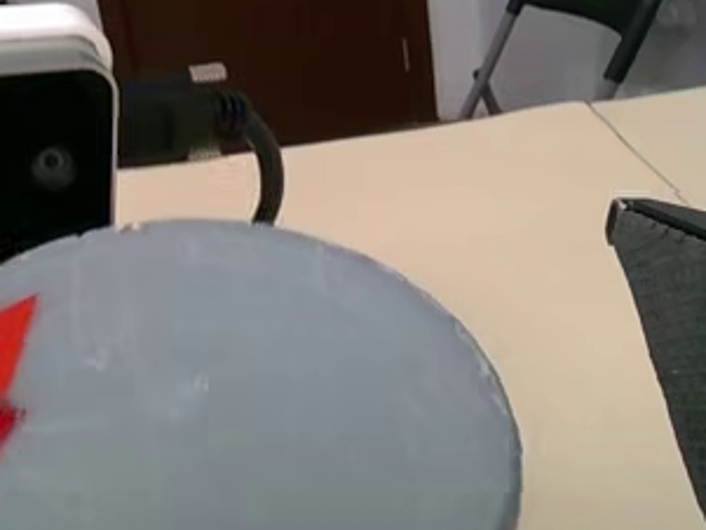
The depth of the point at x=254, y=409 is seven centimetres.
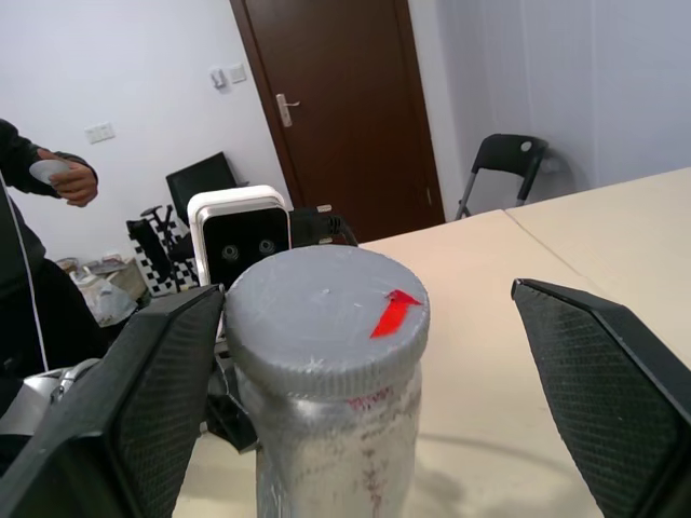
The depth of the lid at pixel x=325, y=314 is nine centimetres.
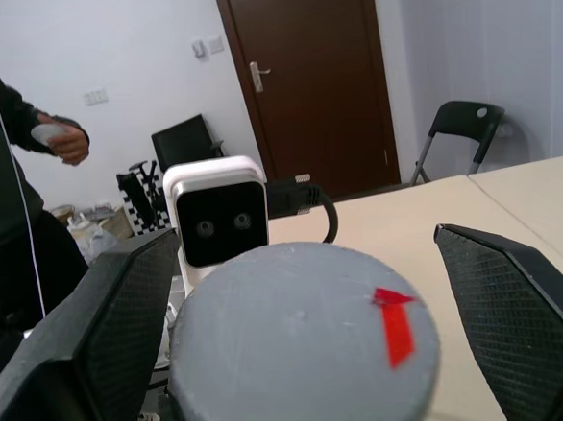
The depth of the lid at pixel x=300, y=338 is seven centimetres.
